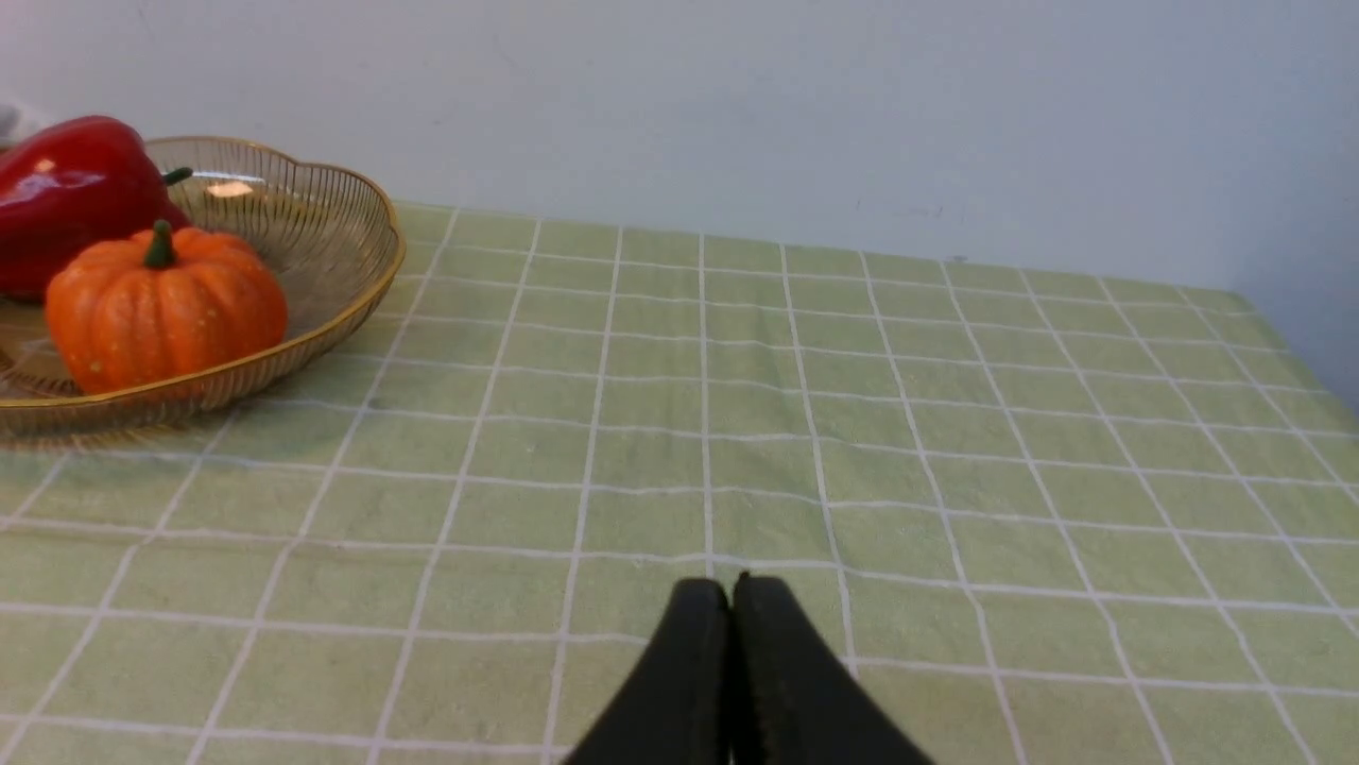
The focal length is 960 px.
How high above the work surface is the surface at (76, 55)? about 6.4 cm
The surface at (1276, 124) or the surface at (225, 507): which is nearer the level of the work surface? the surface at (225, 507)
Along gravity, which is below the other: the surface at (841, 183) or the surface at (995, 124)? the surface at (841, 183)
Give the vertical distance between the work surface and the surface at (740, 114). about 7.8 cm
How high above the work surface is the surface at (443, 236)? about 0.0 cm
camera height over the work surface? about 24.7 cm
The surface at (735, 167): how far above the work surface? about 4.6 cm
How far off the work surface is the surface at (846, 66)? about 11.2 cm
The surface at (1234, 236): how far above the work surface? about 3.9 cm
